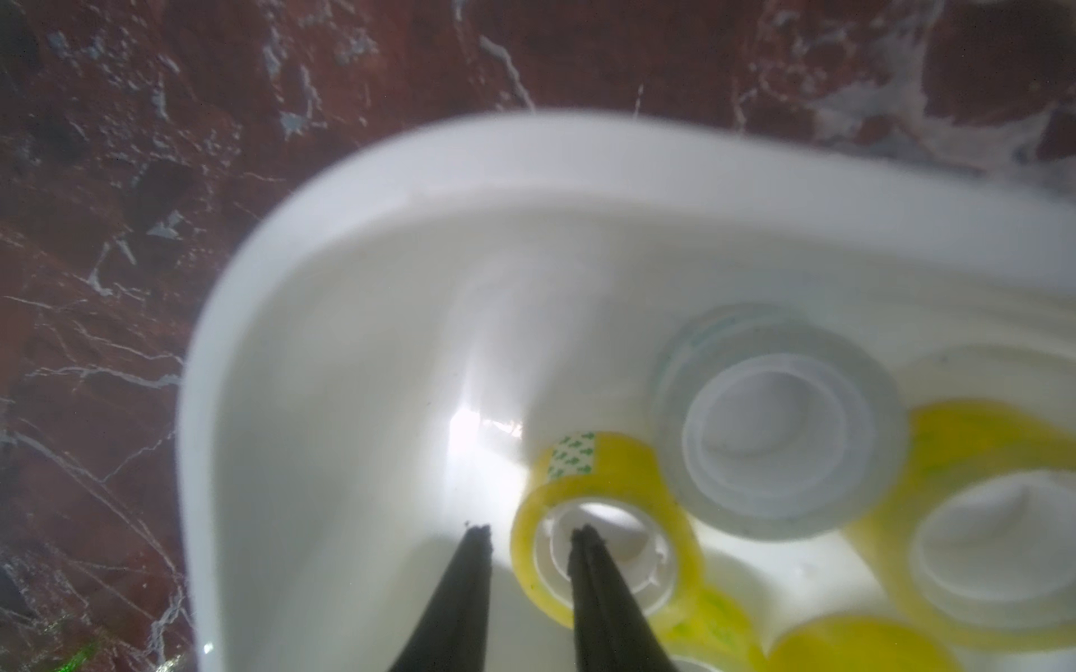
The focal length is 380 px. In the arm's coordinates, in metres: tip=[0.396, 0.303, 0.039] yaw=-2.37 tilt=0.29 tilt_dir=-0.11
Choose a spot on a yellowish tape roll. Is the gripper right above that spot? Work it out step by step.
Yellowish tape roll: pixel (596, 484)
Spot straight below the gripper: (533, 537)
Offset right in the image ≈ 0.015 m
Offset up in the image ≈ 0.016 m
Image right, in the arm's axes = (cos(yaw), sin(yaw)) = (cos(-2.37), sin(-2.37)) = (-0.717, -0.697)
Image up, in the arm's axes = (-sin(yaw), cos(yaw)) = (0.697, -0.717)
Move = offset right × image right + offset up × image up = 0.015 × (-0.717, -0.697) + 0.016 × (0.697, -0.717) = (0.000, -0.022) m
Goal = tip + move = (0.396, 0.303) + (0.000, -0.022) = (0.396, 0.281) m
Length of the move = √(0.000² + (-0.022)²) = 0.022 m
Lined up (within 0.02 m)? 0.022 ≥ 0.02, so no
